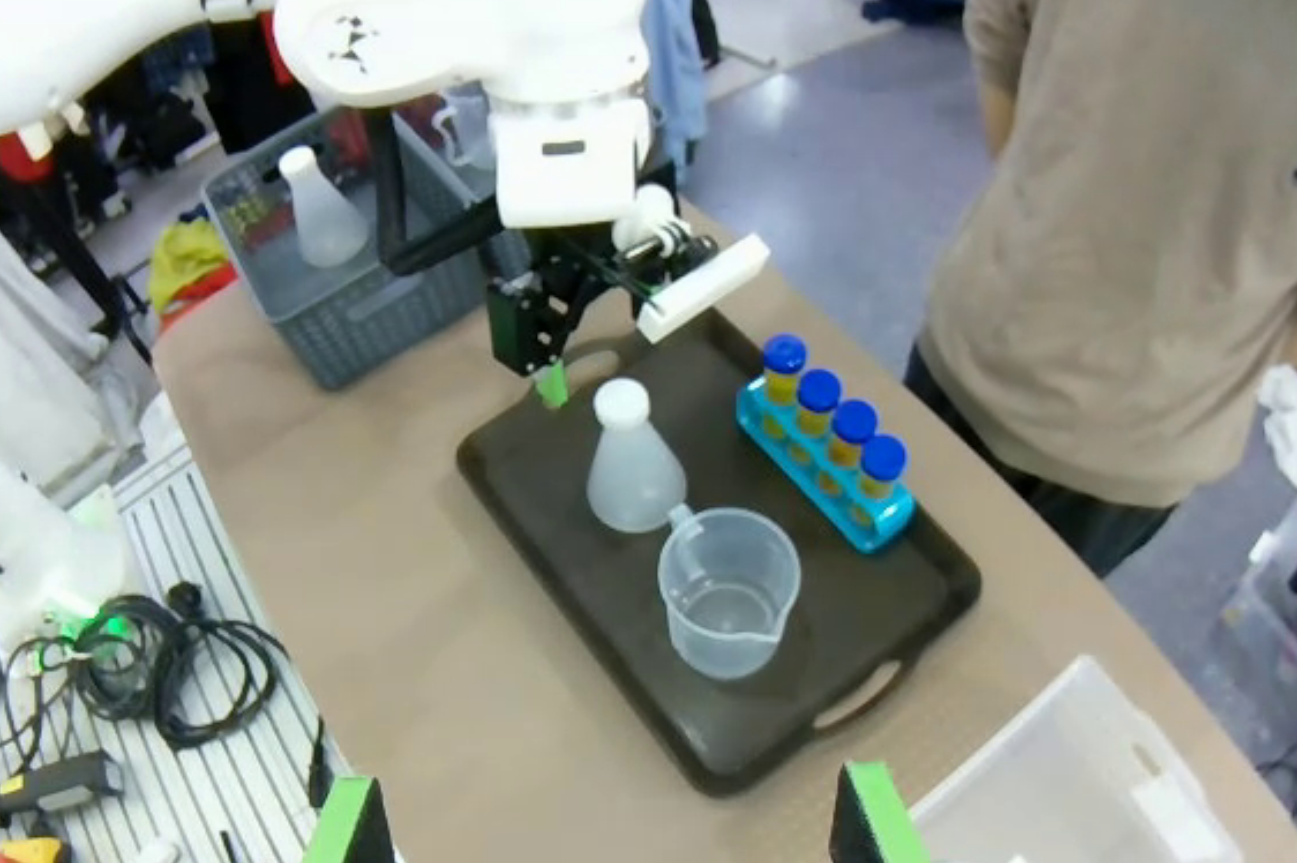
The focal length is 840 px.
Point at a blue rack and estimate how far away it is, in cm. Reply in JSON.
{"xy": [887, 513], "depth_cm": 62.4}
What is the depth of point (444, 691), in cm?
67.1
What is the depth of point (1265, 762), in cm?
130.9
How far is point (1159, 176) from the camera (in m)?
0.468
